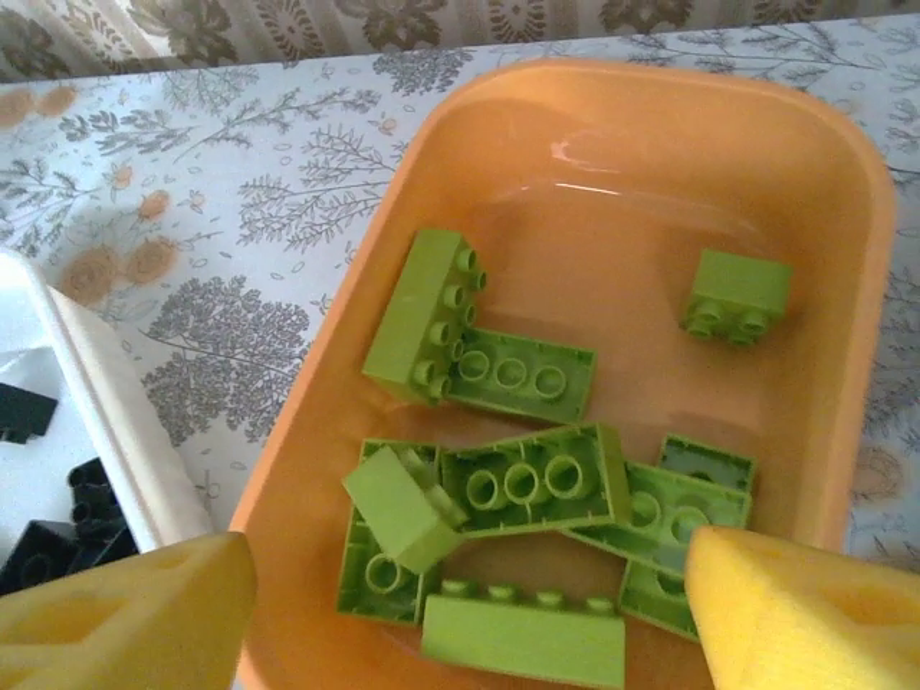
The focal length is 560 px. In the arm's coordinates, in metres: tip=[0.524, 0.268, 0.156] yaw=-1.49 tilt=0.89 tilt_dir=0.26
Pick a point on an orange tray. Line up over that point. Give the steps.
Orange tray: at (676, 158)
Going straight down, the gripper lands at: (544, 581)
Gap right in the image ≈ 0.069 m
Gap up in the image ≈ 0.158 m
Image right, in the arm's axes = (cos(yaw), sin(yaw)) = (cos(-1.49), sin(-1.49)) = (0.081, -0.997)
Image up, in the arm's axes = (-sin(yaw), cos(yaw)) = (0.997, 0.081)
Move = gap right × image right + gap up × image up = 0.069 × (0.081, -0.997) + 0.158 × (0.997, 0.081) = (0.163, -0.056) m
New position = tip + move = (0.524, 0.268) + (0.163, -0.056) = (0.687, 0.212) m
Distance to move = √(0.163² + (-0.056)²) = 0.172 m
Lined up before moving (within 0.02 m)? 0.172 ≥ 0.02, so no
